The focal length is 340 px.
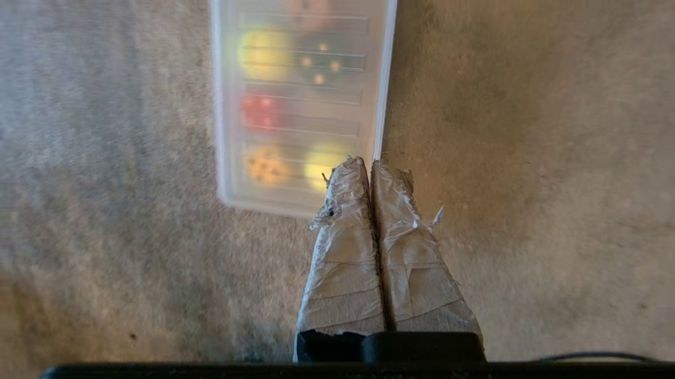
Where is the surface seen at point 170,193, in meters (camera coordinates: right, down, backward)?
(-0.254, 0.004, -0.508)

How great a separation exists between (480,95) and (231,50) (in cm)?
28.0

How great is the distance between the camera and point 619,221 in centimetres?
38.6

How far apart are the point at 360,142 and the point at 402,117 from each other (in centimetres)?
7.5

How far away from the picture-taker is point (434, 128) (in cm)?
40.0

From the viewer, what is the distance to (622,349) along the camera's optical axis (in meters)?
0.429

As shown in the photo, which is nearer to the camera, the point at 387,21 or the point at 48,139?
the point at 387,21

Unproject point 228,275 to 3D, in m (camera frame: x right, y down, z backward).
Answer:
(-0.172, 0.131, -0.526)

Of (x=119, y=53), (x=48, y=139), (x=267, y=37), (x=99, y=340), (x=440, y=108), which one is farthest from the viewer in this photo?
(x=99, y=340)

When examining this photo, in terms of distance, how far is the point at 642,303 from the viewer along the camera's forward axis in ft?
1.336

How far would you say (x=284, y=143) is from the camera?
39.0 centimetres

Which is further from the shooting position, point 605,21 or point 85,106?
point 85,106

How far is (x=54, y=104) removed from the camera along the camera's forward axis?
51.0 centimetres

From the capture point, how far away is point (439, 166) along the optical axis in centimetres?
41.2

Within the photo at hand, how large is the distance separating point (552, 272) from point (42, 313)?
0.888m

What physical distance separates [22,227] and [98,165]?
0.758 feet

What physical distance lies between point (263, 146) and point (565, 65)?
341 mm

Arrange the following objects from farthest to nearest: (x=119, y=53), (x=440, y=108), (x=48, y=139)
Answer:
(x=48, y=139) > (x=119, y=53) > (x=440, y=108)

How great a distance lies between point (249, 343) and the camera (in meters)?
0.557

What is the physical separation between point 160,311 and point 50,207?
10.14 inches

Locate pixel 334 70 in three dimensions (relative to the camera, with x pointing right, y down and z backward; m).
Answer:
(-0.005, -0.127, -0.353)

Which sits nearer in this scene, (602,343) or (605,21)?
(605,21)

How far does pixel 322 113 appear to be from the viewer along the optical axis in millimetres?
369
